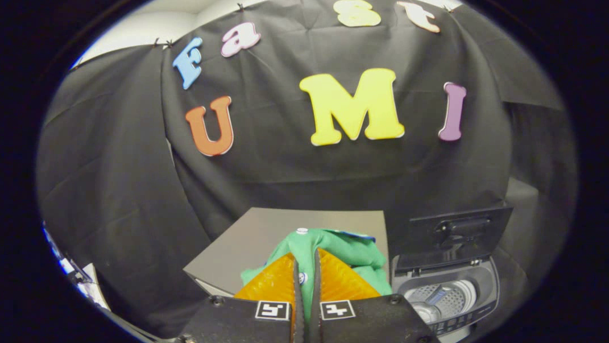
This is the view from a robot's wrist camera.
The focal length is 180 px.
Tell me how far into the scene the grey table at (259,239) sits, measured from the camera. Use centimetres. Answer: The grey table at (259,239) sits about 38.7 centimetres away.
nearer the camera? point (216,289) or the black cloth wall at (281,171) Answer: Going with point (216,289).
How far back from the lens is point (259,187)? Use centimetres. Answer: The camera is 87.6 centimetres from point (259,187).
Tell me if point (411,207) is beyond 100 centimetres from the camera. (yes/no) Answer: No
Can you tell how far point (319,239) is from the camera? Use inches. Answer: I'd say 5.9 inches.
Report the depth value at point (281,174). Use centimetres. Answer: Point (281,174) sits about 81.9 centimetres away.
